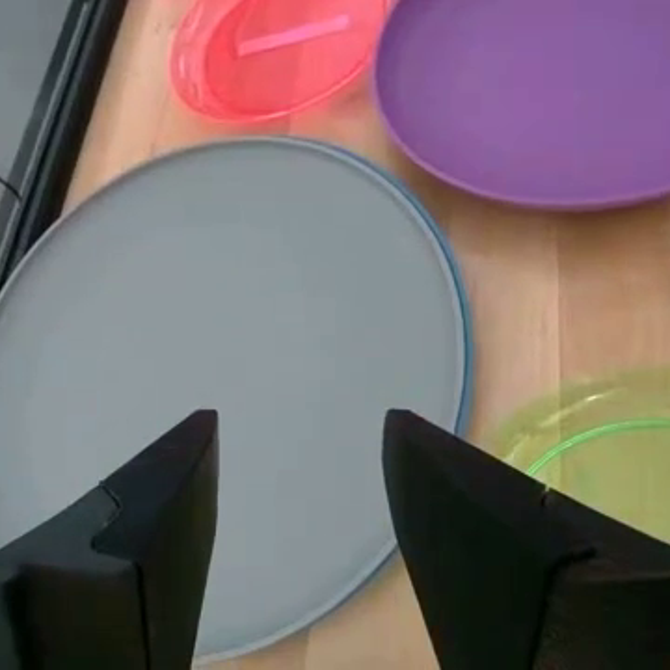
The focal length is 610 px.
The answer for where the large grey plate @ (239, 289) is vertically in the image relative to the purple plate @ (566, 103) is down.
The gripper backs away from the purple plate @ (566, 103) by moving to the left.
Moving the large grey plate @ (239, 289) over to the purple plate @ (566, 103) requires a horizontal shift in the frame to the right.
